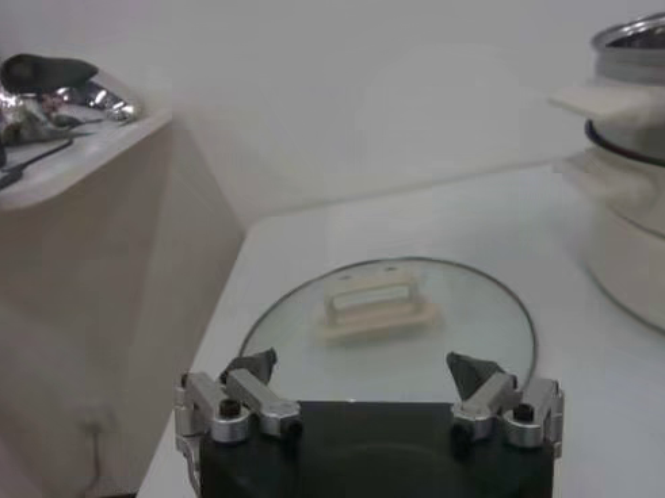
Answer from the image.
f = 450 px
> So how far is the cover at 386,325 from pixel 39,361 (inches)?
35
> nearer the camera? pixel 72,321 or the cover at 386,325
cover at 386,325
> need distance pixel 237,187 to pixel 102,56
[inches]
11
> is the camera less than 70 in away from pixel 224,144
Yes
> How far does the camera sit from pixel 102,56 (inches)?
26
> Give me the range from the camera to pixel 447,278. [inches]
19
